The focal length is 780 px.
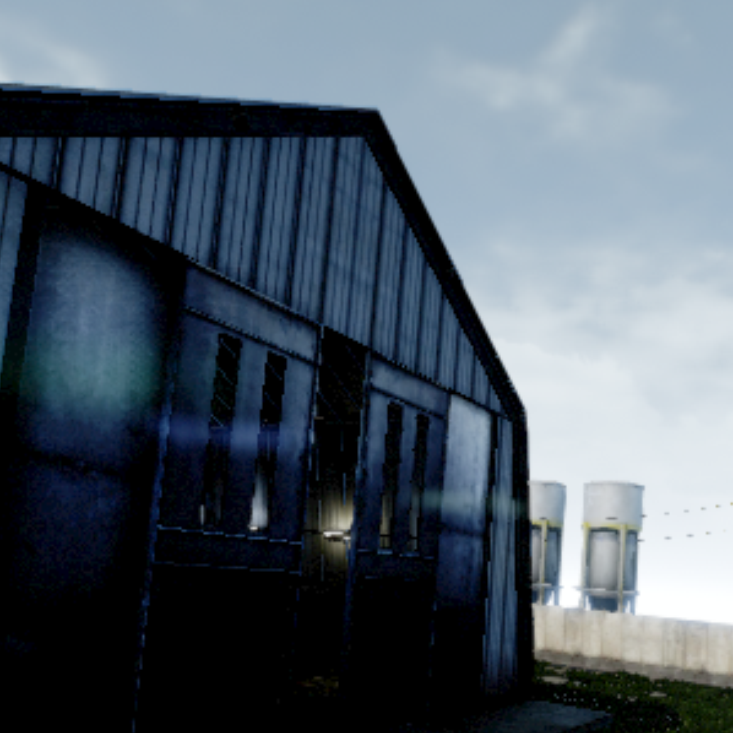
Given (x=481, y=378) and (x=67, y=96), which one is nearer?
(x=67, y=96)

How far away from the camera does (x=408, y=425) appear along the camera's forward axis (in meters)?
23.2

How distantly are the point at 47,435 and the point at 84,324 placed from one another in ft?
7.31

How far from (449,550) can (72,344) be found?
48.4 feet

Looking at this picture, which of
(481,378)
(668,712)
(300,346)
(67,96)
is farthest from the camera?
(668,712)

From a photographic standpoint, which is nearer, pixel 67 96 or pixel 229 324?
pixel 67 96

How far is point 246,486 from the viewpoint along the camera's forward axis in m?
17.2

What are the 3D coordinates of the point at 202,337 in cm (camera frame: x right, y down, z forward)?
(-341, -54, 1651)

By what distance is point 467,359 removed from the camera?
2701 centimetres

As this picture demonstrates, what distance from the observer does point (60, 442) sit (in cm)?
1418

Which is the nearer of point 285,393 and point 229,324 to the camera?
point 229,324

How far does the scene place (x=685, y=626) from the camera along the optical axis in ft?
146

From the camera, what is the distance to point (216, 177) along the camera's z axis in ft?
57.5

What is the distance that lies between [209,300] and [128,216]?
2337mm

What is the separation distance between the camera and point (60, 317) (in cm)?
1448

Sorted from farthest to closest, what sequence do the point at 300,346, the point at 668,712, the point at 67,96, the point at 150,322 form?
the point at 668,712 > the point at 300,346 > the point at 150,322 > the point at 67,96

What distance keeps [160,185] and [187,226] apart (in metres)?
0.96

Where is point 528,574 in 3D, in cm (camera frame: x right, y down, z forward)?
(630, 816, 2976)

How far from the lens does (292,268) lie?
19.5m

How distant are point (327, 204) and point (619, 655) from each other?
37263 millimetres

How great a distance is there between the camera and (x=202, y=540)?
15956mm

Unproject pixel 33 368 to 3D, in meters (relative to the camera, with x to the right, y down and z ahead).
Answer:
(-5.87, 0.09, 13.91)

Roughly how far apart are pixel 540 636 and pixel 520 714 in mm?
24560
